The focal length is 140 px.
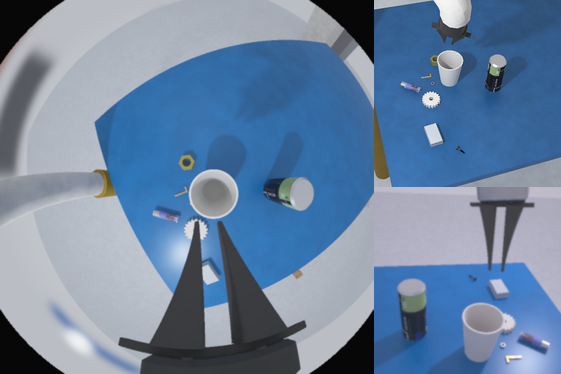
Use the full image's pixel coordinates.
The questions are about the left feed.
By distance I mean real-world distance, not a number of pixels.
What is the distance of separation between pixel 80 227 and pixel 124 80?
87.44 inches

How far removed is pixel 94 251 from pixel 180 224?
2019 mm

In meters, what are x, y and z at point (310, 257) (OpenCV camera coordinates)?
(0.379, 0.217, 0.267)

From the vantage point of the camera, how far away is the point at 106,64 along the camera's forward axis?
4.828 ft

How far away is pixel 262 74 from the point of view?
0.276m

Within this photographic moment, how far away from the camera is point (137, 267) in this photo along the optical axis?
1430mm

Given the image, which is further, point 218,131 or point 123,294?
point 123,294

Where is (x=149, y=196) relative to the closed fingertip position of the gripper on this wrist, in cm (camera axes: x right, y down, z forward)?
(-11.7, -1.0, 22.0)

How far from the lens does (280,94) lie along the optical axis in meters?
0.270

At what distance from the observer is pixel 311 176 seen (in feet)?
0.872

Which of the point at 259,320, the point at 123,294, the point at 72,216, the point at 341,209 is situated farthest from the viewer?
the point at 72,216

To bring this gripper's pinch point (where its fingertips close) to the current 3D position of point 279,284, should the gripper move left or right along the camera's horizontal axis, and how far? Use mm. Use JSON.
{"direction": "right", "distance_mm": 1091}

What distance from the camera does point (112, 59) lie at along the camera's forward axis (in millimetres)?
1447

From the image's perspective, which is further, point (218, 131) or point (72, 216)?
point (72, 216)

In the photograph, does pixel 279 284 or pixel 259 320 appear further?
pixel 279 284

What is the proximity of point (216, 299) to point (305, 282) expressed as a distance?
6.122ft

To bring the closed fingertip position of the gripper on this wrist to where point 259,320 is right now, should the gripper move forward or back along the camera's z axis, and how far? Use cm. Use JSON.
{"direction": "back", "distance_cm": 9.1}

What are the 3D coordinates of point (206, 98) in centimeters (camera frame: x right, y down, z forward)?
(5.0, -23.4, 31.3)

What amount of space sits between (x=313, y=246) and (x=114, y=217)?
172.1cm

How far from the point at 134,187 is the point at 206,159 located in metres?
0.200

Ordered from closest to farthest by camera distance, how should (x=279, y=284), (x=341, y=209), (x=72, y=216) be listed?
(x=341, y=209)
(x=279, y=284)
(x=72, y=216)

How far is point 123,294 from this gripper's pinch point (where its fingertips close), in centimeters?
235.7

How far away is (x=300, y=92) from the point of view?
254 mm

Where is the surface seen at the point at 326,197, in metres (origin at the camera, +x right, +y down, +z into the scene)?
(0.402, 0.030, 0.256)

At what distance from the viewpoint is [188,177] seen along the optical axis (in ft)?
1.082

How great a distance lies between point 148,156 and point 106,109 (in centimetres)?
177.7

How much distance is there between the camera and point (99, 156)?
1.473m
